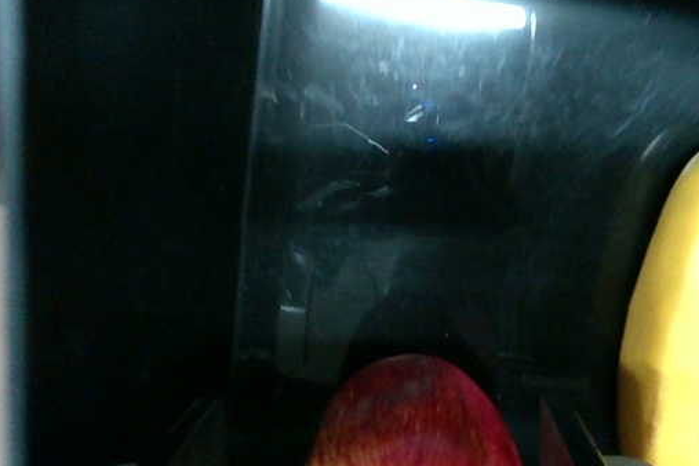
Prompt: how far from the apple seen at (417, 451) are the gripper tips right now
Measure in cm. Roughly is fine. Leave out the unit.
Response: 2

